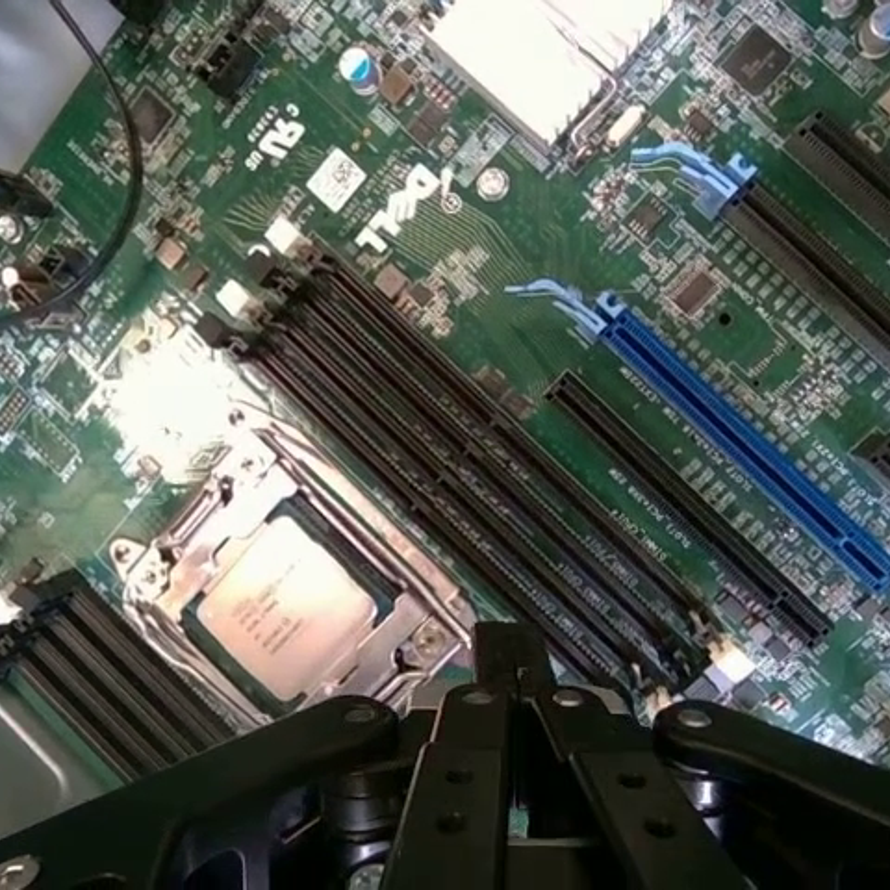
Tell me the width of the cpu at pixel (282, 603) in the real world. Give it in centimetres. 3.9 centimetres
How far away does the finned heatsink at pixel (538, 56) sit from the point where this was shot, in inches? 6.7 inches
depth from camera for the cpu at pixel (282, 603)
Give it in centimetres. 20.2 centimetres
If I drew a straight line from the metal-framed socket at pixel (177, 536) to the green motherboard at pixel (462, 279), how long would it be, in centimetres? 10.8 centimetres
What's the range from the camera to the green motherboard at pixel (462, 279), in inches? 7.5 inches
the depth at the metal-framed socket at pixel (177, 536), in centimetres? 20.8 centimetres
